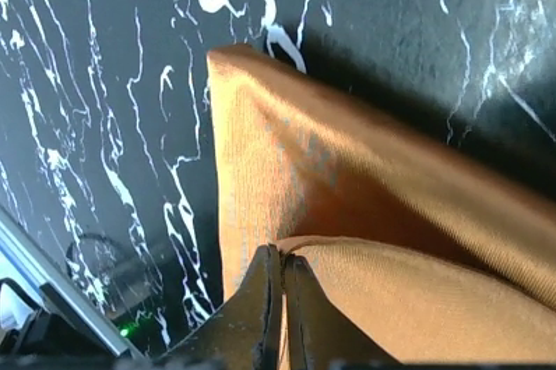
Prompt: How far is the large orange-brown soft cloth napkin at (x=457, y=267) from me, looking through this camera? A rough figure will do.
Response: Approximately 13 centimeters.

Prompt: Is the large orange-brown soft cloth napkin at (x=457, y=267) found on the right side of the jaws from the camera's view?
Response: Yes.

